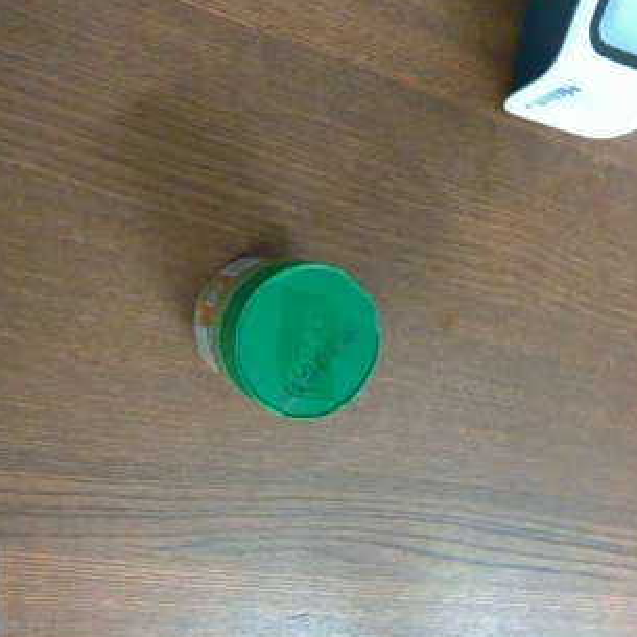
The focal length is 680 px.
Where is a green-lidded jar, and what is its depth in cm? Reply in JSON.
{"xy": [287, 310], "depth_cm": 27.6}
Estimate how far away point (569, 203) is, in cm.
43.3
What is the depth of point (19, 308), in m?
0.31
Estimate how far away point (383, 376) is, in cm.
39.0
